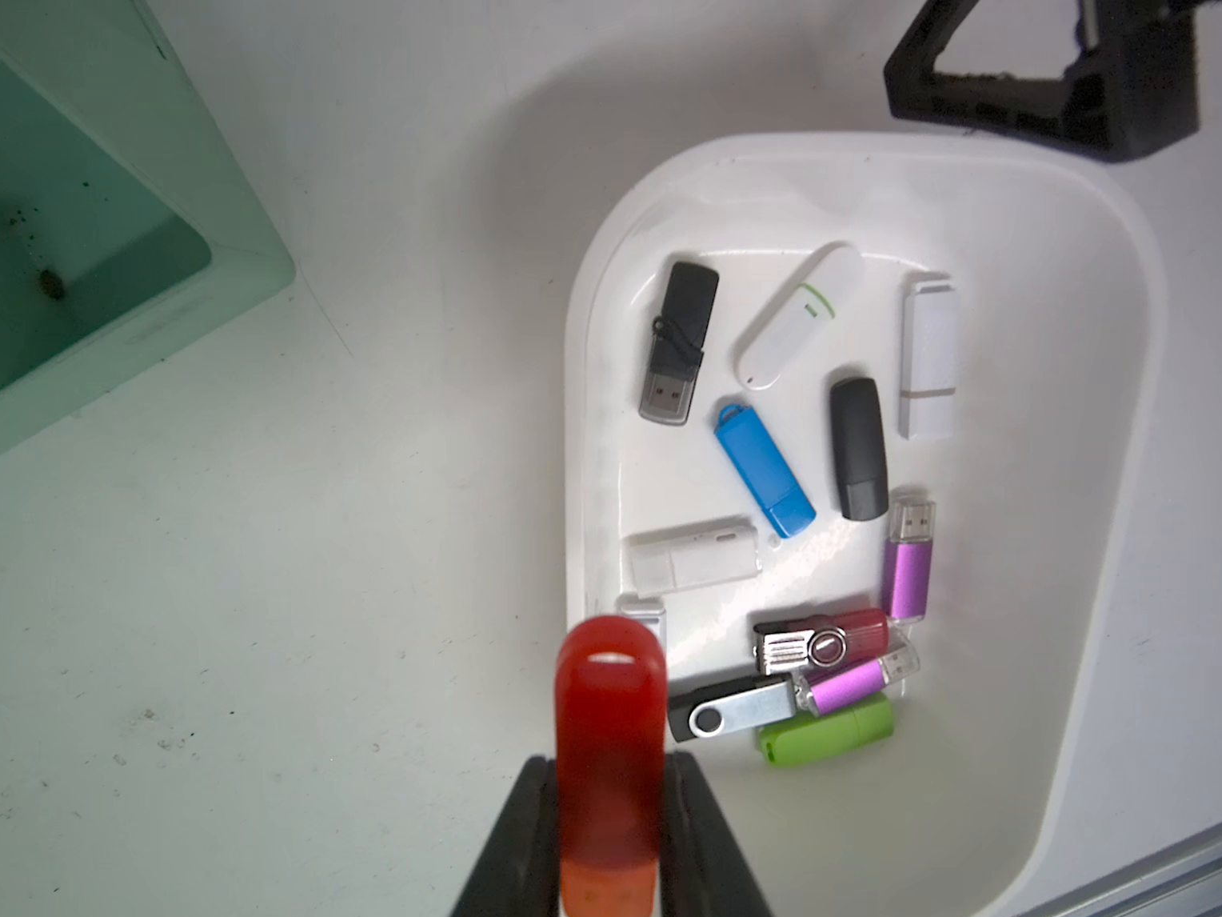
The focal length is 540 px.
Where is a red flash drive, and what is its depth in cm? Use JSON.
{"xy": [610, 671], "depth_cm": 8.1}
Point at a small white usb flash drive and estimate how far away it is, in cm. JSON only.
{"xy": [930, 314], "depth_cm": 20.4}
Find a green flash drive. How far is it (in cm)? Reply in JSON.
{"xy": [796, 742], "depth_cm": 22.9}
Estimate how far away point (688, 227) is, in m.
0.195
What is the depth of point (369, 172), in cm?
19.0
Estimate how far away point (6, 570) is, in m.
0.217
